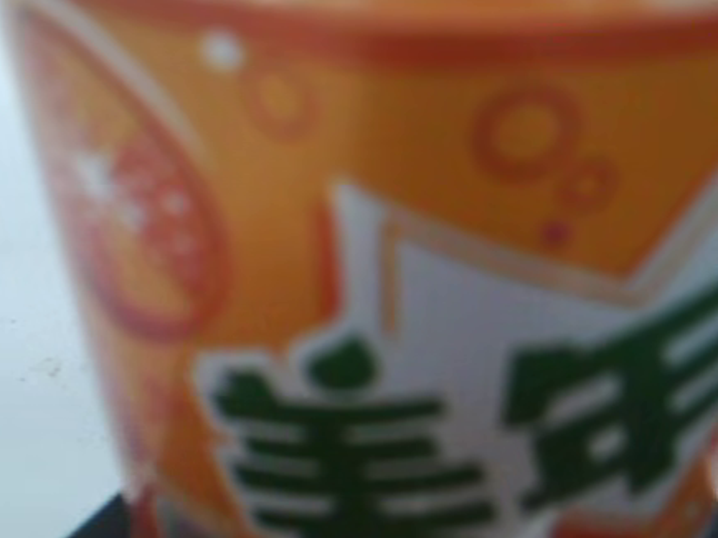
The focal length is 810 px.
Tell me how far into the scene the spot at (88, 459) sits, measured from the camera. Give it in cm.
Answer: 20.5 cm.
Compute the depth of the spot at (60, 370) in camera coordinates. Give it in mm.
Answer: 226 mm.
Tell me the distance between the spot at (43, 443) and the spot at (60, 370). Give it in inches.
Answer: 0.9 in.
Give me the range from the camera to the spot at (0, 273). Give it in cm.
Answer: 25.5 cm.
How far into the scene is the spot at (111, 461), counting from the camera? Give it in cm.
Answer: 20.5 cm.
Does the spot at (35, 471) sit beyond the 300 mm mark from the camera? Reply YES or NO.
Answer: NO.
